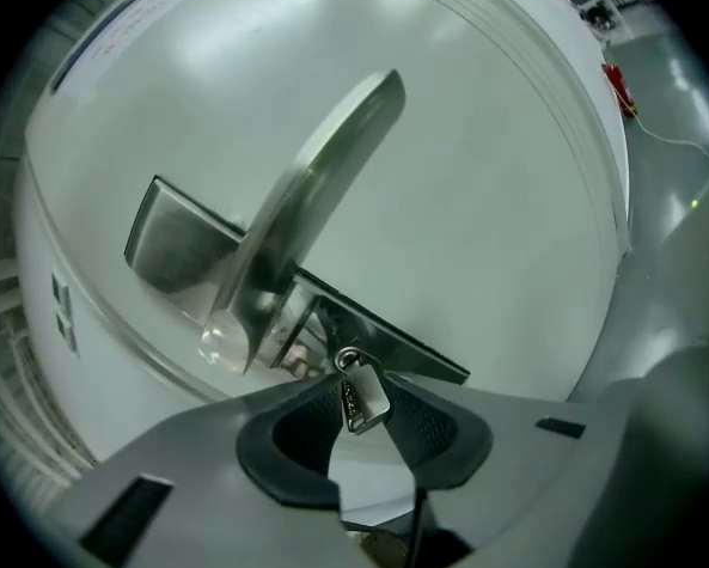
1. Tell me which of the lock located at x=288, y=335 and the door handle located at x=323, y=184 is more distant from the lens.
The lock.
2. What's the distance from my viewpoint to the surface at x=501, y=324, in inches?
Roughly 6.5 in.
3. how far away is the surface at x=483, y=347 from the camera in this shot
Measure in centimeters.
Roughly 16.6 cm.
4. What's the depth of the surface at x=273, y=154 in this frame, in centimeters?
Roughly 10.1 cm.
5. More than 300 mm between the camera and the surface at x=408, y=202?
No.
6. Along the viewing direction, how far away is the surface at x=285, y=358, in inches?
Roughly 4.5 in.
